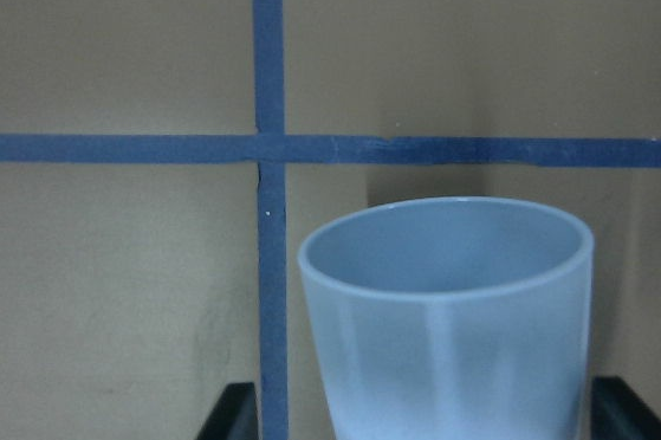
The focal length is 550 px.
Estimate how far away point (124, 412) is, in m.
0.208
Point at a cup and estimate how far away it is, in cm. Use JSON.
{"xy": [449, 302], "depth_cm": 12.5}
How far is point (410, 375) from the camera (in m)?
0.130
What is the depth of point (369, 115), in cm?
18.7
